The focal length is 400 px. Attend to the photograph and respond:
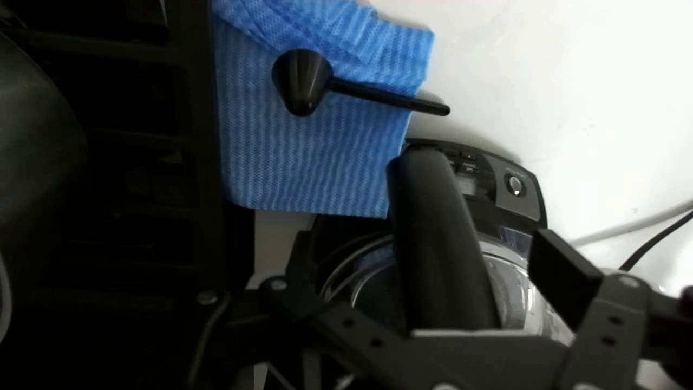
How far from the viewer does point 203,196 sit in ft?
0.854

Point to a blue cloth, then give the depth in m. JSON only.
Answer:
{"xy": [303, 162], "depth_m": 0.258}

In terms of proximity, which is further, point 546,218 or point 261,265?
point 261,265

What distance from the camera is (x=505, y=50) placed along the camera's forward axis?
24.2cm

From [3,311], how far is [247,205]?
0.134 m

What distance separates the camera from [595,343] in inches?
3.29

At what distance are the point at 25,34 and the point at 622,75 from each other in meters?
0.343

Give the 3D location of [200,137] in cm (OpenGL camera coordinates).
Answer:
(-8.9, 3.6, -23.8)

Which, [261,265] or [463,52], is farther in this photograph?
[261,265]

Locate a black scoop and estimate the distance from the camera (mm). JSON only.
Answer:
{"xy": [303, 80], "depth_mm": 219}

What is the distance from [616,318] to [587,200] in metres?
0.236

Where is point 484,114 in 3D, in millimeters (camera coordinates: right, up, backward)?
(90, 55, -263)

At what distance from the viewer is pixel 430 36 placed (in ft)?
0.761

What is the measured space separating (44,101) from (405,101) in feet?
0.642

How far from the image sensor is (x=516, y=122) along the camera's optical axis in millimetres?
266

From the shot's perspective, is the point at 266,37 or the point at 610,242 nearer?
the point at 266,37

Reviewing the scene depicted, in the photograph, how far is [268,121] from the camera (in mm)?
246

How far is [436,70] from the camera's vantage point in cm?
24.9

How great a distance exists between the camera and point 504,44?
0.240 m
